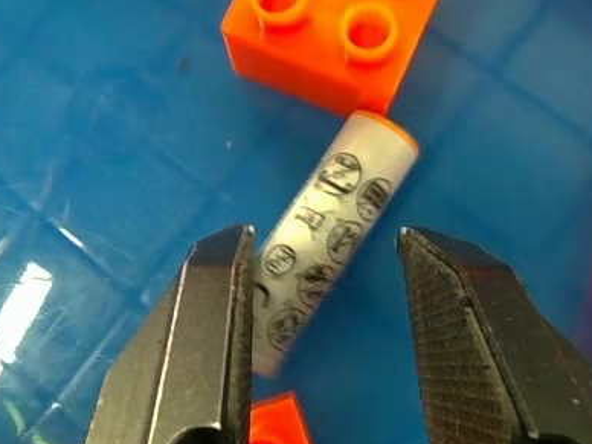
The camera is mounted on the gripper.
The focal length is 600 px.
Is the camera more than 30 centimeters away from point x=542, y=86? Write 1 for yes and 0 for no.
0

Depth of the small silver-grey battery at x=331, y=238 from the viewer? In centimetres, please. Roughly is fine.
11 centimeters

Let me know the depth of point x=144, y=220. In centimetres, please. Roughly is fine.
12 centimeters

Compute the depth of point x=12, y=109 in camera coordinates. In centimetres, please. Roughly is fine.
12 centimeters

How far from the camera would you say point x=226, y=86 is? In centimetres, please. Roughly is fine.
13 centimeters

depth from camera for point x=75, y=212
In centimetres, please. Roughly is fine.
12 centimeters

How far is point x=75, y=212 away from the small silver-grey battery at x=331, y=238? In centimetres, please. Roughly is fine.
5 centimeters

